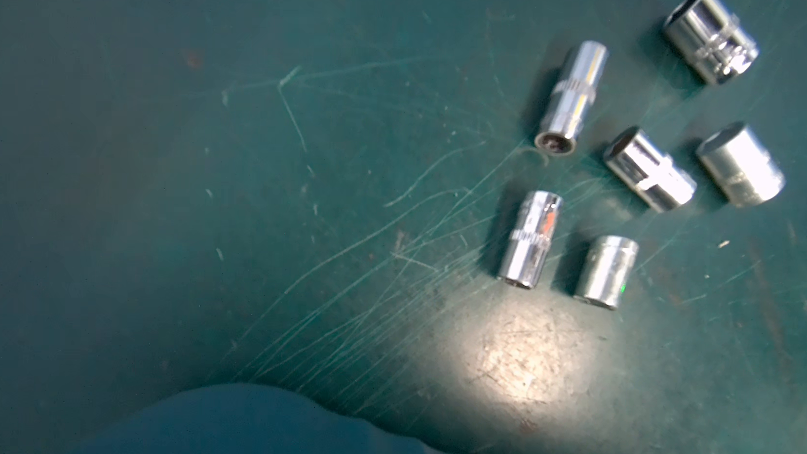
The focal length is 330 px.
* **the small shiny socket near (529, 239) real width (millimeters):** 12
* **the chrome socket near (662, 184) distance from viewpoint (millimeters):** 97
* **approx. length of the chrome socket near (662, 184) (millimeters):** 27
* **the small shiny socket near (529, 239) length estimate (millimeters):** 28
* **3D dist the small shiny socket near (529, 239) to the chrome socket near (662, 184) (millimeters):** 43
